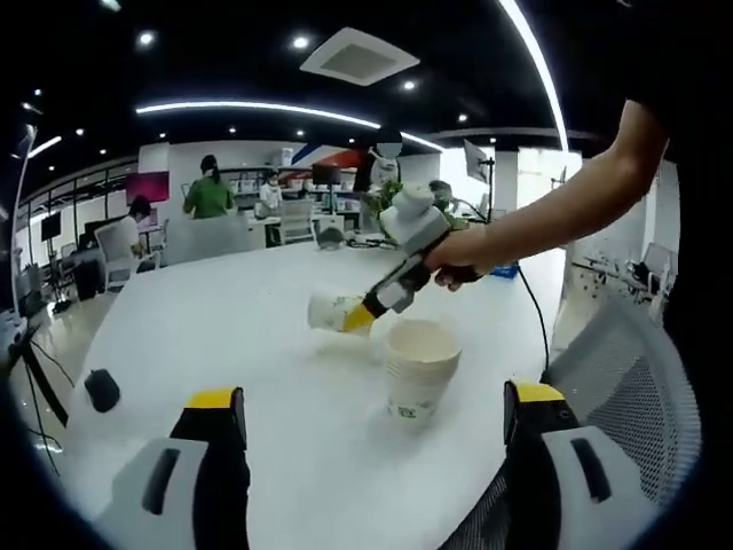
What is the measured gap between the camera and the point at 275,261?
0.92m

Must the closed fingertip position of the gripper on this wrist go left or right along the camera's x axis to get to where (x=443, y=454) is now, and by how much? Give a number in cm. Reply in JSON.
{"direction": "right", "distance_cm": 7.6}

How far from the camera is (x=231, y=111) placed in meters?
3.26

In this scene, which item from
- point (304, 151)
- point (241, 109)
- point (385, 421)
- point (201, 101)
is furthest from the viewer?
point (304, 151)

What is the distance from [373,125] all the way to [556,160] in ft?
13.88

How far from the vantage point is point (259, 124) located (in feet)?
13.49

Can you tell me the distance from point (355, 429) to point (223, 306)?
442mm

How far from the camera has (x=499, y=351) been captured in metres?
0.36

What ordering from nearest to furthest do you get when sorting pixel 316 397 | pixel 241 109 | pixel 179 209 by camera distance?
pixel 316 397 < pixel 241 109 < pixel 179 209

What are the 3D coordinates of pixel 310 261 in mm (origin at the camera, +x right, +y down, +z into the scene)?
(-235, -49, 912)

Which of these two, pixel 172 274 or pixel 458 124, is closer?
pixel 172 274

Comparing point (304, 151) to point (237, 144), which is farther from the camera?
point (304, 151)

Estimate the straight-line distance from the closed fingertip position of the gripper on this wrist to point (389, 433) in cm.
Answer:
15.7

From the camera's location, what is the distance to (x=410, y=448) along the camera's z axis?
0.20 meters

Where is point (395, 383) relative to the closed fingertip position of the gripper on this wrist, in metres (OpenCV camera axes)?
(0.024, 0.049, 0.081)

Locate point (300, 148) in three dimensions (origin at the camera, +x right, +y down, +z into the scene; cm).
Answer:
(-182.1, -321.7, 538.9)

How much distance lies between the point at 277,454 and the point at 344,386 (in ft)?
0.43

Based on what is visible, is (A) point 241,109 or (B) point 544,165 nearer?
(A) point 241,109

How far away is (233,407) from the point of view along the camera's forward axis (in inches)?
3.01

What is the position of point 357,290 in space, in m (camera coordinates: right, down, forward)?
(-0.037, 0.042, 0.632)

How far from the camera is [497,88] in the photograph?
8.459ft

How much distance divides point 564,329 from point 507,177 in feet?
14.71

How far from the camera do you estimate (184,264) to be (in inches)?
33.94

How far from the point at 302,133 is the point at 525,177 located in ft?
18.06

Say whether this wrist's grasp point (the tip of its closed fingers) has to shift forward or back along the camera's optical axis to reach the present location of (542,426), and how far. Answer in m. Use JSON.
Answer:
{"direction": "back", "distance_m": 0.068}

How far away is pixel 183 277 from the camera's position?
2.244 ft

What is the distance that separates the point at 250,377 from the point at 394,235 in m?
0.28
